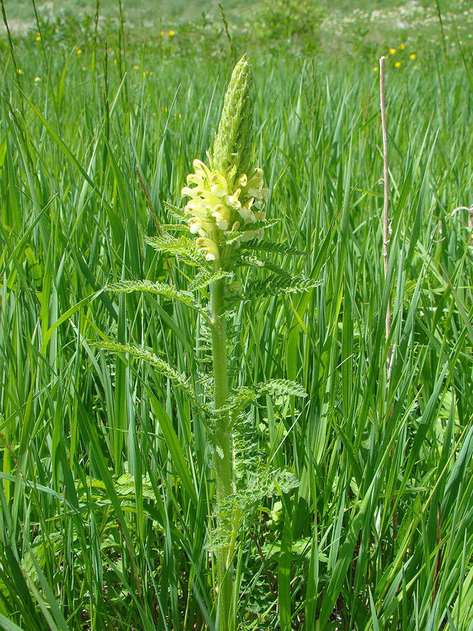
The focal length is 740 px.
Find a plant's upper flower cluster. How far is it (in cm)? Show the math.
Pixel: (222, 206)
Endpoints: (196, 246), (255, 168)
Apparent size = sqrt((255 - 196)**2 + (246 - 168)**2) = 98 px
Actual size ~ 8.0 cm
Depth = focal length * actual size / apparent size = 740 * 8.0 / 98 = 60.4 cm
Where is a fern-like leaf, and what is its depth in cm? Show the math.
Pixel: (152, 361)
Endpoints: (94, 342), (195, 395)
Apparent size = sqrt((195 - 94)**2 + (395 - 342)**2) = 114 px
Actual size ~ 9.3 cm
Depth = focal length * actual size / apparent size = 740 * 9.3 / 114 = 60.4 cm
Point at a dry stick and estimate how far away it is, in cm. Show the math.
Pixel: (387, 241)
Endpoints: (383, 55), (395, 536)
Apparent size = sqrt((395 - 383)**2 + (536 - 55)**2) = 481 px
Actual size ~ 51.9 cm
Depth = focal length * actual size / apparent size = 740 * 51.9 / 481 = 79.8 cm
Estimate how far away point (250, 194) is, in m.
0.600
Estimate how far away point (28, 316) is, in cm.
86.2
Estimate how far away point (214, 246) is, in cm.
60.7
